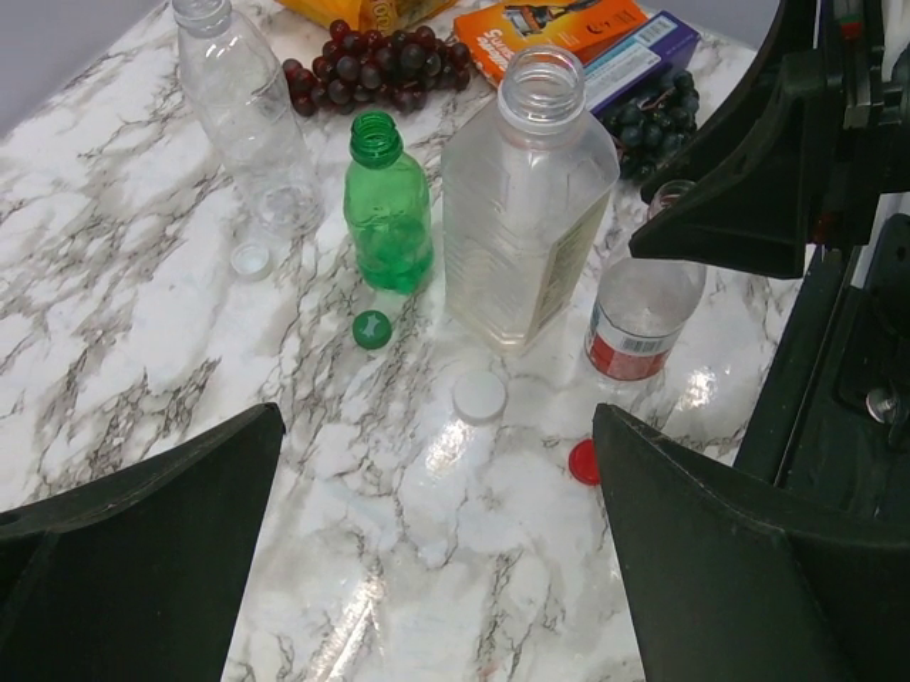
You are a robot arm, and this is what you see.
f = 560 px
Q1. To fill a windowsill from end to end, which would you need a greater number of, the green cap at (371,326) or the small green bottle at (387,191)?
A1. The green cap.

Q2. To fill a windowsill from end to end, which would you need a smaller number of, the small green bottle at (387,191) or the green cap at (371,326)?
A2. The small green bottle.

